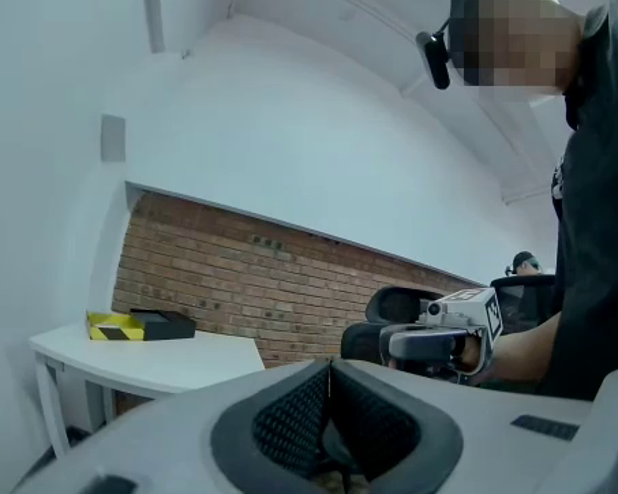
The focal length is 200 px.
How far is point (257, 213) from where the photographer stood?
1073mm

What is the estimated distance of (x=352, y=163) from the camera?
1322 millimetres

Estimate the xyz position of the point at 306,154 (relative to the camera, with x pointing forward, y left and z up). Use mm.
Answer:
(1214, 22, 565)

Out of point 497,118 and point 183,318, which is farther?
point 497,118

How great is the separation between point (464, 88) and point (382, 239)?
1819 mm

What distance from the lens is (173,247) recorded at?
1038mm

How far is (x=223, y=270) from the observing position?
1.110m

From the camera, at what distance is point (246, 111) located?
112.6 cm

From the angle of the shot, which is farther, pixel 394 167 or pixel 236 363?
pixel 394 167

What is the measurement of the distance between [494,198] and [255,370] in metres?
3.181

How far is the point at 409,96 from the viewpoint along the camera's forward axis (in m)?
1.717

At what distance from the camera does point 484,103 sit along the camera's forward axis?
143.8 cm

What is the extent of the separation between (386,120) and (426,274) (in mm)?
1368

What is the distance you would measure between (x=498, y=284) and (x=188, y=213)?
1.430m

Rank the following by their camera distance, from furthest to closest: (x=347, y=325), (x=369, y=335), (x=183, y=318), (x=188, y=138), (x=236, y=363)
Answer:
(x=347, y=325) > (x=188, y=138) > (x=183, y=318) > (x=236, y=363) > (x=369, y=335)

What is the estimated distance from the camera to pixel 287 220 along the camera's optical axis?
1.120 metres

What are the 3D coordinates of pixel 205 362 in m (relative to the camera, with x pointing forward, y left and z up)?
(0.668, 0.393, -0.423)

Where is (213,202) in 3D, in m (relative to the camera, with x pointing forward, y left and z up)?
(1.009, 0.488, 0.228)

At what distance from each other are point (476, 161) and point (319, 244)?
2.418 meters

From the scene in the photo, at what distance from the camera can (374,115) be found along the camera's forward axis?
58.25 inches

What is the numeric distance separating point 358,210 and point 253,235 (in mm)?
664

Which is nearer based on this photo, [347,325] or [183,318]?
[183,318]

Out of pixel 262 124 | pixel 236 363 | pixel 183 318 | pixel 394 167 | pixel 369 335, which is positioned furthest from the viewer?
pixel 394 167
